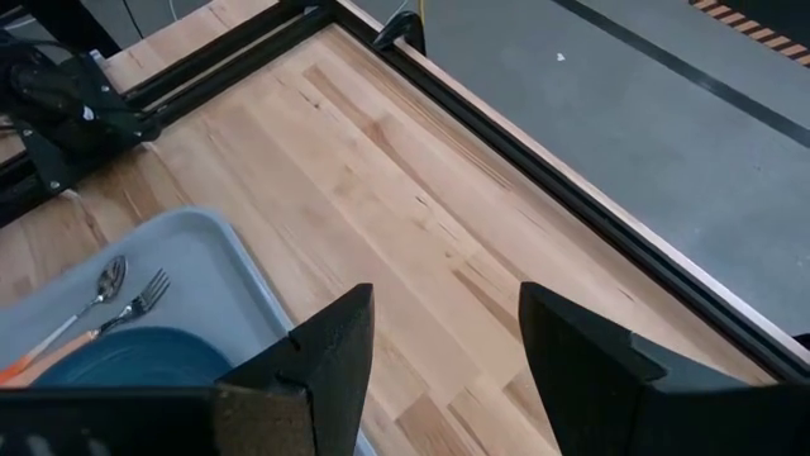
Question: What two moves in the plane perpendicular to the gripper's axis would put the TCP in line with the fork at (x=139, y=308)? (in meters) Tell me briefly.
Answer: Go 0.298 m to the left and 0.173 m down.

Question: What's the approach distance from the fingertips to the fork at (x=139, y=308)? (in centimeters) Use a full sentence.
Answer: The fork at (x=139, y=308) lies ahead of the gripper tips, along the gripper axis, by 27.8 cm.

